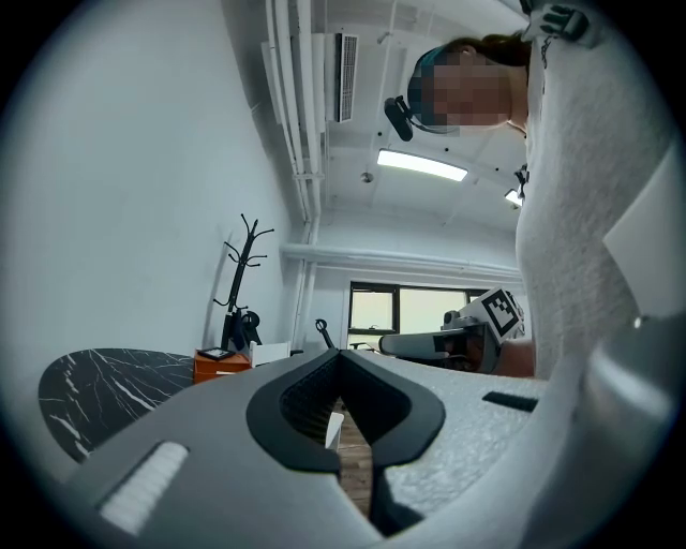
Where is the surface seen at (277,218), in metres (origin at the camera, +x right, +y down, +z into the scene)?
(-0.902, -0.724, 2.158)

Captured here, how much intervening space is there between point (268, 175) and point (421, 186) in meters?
2.54

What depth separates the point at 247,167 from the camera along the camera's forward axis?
124.8cm

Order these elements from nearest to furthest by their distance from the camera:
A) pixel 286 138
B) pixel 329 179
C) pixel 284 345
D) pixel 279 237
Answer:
pixel 284 345, pixel 286 138, pixel 279 237, pixel 329 179

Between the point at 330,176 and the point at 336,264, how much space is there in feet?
5.21

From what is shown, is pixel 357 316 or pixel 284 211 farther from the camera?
pixel 357 316

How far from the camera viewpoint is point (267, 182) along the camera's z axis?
171.0 cm

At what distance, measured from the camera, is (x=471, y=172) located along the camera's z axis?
2051mm

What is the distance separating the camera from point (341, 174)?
259.0 cm

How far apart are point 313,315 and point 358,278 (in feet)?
3.37

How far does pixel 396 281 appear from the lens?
293.5cm

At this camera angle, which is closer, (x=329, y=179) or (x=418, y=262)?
(x=418, y=262)

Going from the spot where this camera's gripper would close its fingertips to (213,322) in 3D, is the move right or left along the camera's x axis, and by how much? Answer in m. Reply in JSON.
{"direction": "left", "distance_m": 0.986}

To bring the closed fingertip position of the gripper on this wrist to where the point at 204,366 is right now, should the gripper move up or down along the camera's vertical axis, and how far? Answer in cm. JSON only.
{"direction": "down", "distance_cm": 34.3}

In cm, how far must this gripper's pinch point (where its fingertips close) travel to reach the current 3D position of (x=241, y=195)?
163.4

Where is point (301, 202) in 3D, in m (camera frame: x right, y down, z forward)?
(-0.612, -1.061, 2.413)

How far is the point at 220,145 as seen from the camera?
2.753ft

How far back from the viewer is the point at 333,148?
6.575ft

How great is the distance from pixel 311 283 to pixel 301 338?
86.0 centimetres

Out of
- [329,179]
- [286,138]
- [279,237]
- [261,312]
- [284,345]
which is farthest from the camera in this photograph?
[329,179]

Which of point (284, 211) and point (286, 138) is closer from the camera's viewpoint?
point (286, 138)

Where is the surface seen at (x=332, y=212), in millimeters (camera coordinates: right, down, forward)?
(-149, -1103, 3064)

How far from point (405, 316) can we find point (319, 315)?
160.6 cm

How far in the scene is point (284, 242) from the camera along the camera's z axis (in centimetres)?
256.7

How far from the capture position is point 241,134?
102.8cm

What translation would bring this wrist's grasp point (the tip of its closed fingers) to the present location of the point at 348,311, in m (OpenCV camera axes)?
(0.135, 0.663, 2.540)

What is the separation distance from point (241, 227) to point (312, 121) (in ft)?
4.18
